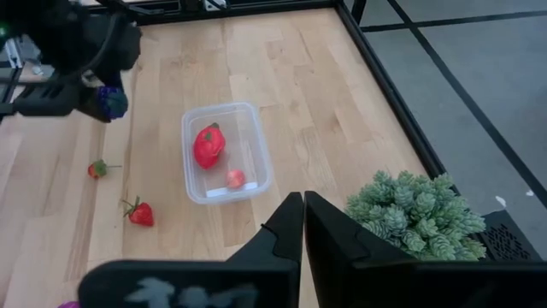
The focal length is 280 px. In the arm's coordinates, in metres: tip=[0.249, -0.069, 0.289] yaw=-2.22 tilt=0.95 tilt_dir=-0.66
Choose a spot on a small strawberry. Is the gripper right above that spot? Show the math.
Small strawberry: at (139, 212)
Spot straight below the gripper: (279, 299)
Error right in the image ≈ -0.197 m
Error up in the image ≈ 0.104 m
Image right, in the arm's axes = (cos(yaw), sin(yaw)) = (cos(-2.22), sin(-2.22)) = (-0.605, -0.797)
Image up, in the arm's axes = (-sin(yaw), cos(yaw)) = (0.797, -0.605)
Move = error right * image right + error up * image up = -0.197 * (-0.605, -0.797) + 0.104 * (0.797, -0.605) = (0.202, 0.094) m
Goal = tip + move = (0.249, -0.069) + (0.202, 0.094) = (0.451, 0.025) m
Distance to move = sqrt(0.202^2 + 0.094^2) = 0.223 m
Lined up (within 0.02 m)? 0.223 >= 0.02, so no
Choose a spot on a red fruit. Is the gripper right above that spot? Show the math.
Red fruit: at (209, 142)
Spot straight below the gripper: (279, 299)
Error right in the image ≈ -0.109 m
Error up in the image ≈ 0.212 m
Image right, in the arm's axes = (cos(yaw), sin(yaw)) = (cos(-2.22), sin(-2.22)) = (-0.605, -0.797)
Image up, in the arm's axes = (-sin(yaw), cos(yaw)) = (0.797, -0.605)
Move = error right * image right + error up * image up = -0.109 * (-0.605, -0.797) + 0.212 * (0.797, -0.605) = (0.235, -0.041) m
Goal = tip + move = (0.249, -0.069) + (0.235, -0.041) = (0.484, -0.110) m
Distance to move = sqrt(0.235^2 + (-0.041)^2) = 0.239 m
Lined up (within 0.02 m)? 0.239 >= 0.02, so no
